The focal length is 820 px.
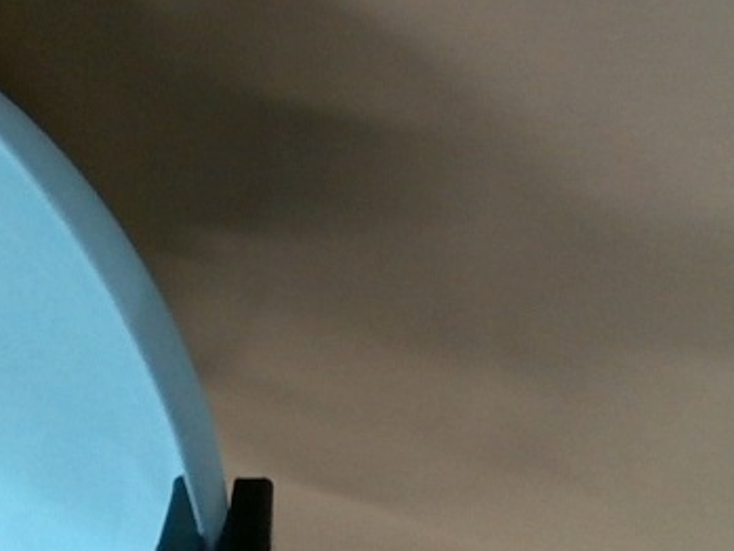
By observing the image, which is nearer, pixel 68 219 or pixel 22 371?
pixel 68 219

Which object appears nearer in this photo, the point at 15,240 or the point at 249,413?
the point at 15,240

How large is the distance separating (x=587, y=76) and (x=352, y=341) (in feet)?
0.378

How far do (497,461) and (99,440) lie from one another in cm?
15.1

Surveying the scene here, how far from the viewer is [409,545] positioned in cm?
32.8

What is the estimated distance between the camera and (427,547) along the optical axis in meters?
0.326

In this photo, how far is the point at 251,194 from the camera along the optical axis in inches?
9.18

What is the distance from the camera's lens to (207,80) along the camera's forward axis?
0.693 feet

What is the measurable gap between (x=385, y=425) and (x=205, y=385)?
68 millimetres

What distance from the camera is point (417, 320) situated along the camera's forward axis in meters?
0.250

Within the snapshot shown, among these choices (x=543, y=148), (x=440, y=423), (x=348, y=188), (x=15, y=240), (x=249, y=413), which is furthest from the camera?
(x=249, y=413)

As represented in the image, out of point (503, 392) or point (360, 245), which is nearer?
point (360, 245)

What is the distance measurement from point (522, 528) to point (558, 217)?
137mm

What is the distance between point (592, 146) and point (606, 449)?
0.356ft

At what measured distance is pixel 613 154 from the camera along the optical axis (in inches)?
7.74

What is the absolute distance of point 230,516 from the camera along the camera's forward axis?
143 millimetres

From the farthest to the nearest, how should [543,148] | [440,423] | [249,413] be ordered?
[249,413] > [440,423] > [543,148]

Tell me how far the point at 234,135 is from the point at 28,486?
4.08 inches

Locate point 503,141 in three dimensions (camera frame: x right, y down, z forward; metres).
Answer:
(0.033, -0.033, 0.202)

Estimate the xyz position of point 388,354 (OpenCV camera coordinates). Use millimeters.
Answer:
(6, 25, 262)

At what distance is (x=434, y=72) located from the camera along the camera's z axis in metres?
0.194

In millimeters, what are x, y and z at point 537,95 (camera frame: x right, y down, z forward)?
(39, -42, 192)

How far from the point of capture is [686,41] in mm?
175
